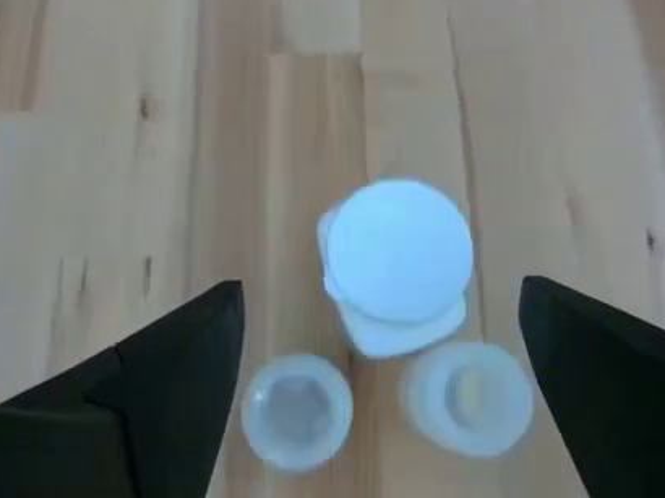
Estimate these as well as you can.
the white bottle forward distance from tips along the gripper's pointing direction ... 3 cm.
